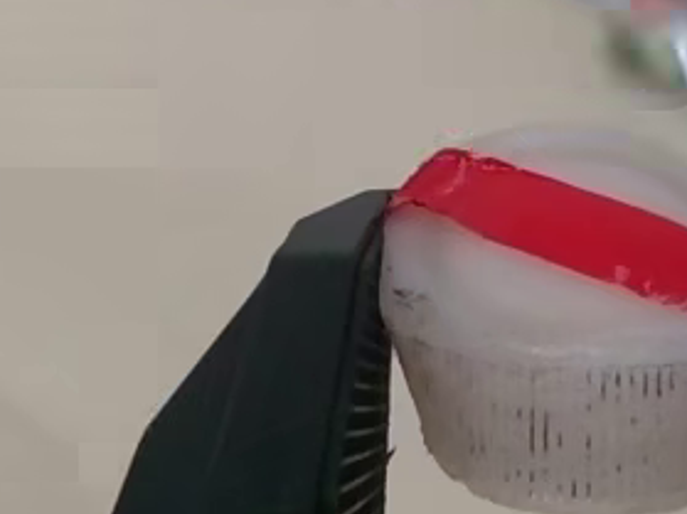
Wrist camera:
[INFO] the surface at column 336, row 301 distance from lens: 3.0 in.
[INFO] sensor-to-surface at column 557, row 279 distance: 3.0 in.
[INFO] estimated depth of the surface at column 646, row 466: 3.0 in.
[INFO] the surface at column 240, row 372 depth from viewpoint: 2.8 in.
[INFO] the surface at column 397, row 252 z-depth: 3.2 in.
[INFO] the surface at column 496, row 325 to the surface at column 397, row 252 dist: 0.5 in.
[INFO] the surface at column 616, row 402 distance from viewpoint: 2.9 in.
